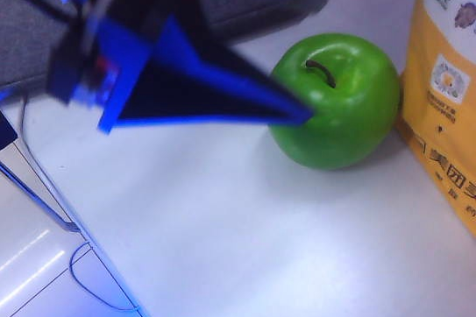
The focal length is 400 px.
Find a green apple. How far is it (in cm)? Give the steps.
Location: (340, 73)
Opposite edges: (332, 168), (338, 34)
Size in pixels = sqrt((338 - 332)**2 + (168 - 34)**2) = 134 px
Real size ~ 7.9 cm
Distance = focal length * real size / size in pixels = 400 * 7.9 / 134 = 23.6 cm
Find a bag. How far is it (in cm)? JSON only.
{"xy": [437, 123], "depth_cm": 21.0}
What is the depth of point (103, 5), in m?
0.113
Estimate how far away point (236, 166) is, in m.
0.300
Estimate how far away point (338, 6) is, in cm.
34.7
